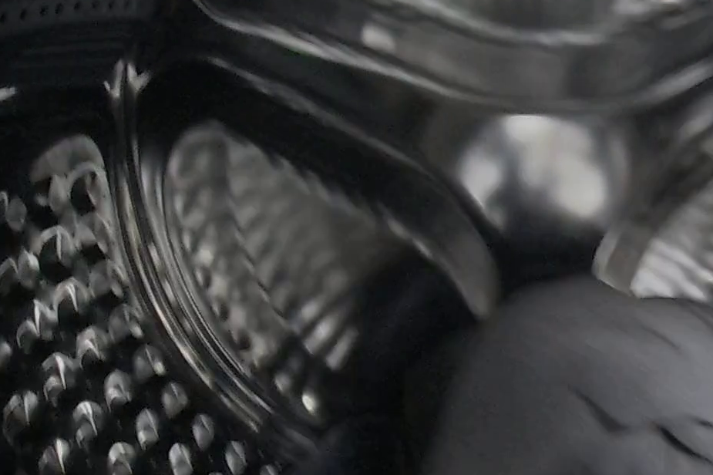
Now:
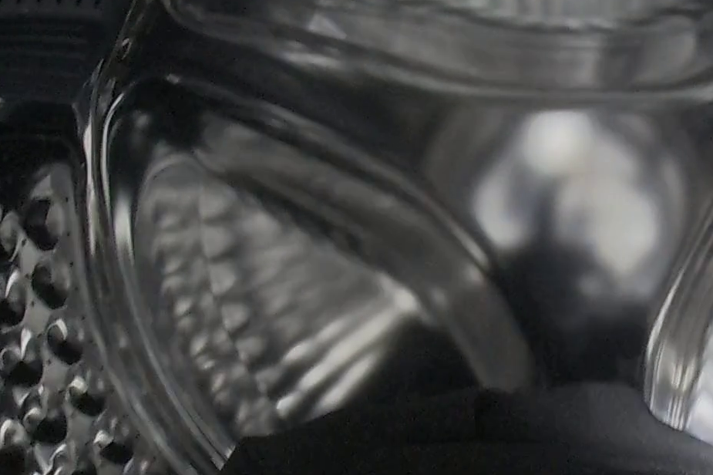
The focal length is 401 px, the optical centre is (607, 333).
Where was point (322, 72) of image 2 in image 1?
[331, 63]
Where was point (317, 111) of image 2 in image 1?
[329, 93]
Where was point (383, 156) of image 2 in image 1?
[385, 133]
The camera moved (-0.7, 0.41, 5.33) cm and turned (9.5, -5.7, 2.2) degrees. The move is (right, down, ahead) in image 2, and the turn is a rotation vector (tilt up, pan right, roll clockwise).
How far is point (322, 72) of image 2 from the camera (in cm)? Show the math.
Same point in image 1: (331, 63)
Lens distortion: too large to triangulate
Depth by eye ≈ 11.2 cm
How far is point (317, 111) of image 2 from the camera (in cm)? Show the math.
Same point in image 1: (329, 93)
Lens distortion: too large to triangulate
Depth by eye ≈ 11.6 cm
